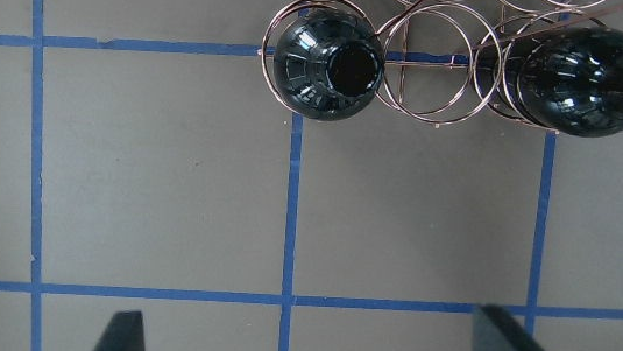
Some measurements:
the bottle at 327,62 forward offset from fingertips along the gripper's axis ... 4 in
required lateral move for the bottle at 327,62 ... right
